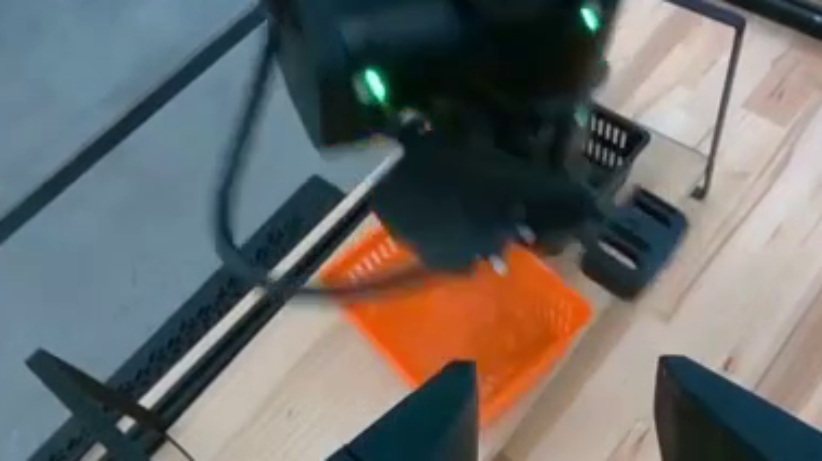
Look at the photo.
left/right distance from the fingertips to the orange basket at (486, 316)
[A] left by 2.2 centimeters [B] right by 2.2 centimeters
A
how much further does the gripper need to advance to be level with the orange basket at (486, 316)
[A] 38.3 centimeters [B] 9.7 centimeters [C] 19.3 centimeters
A
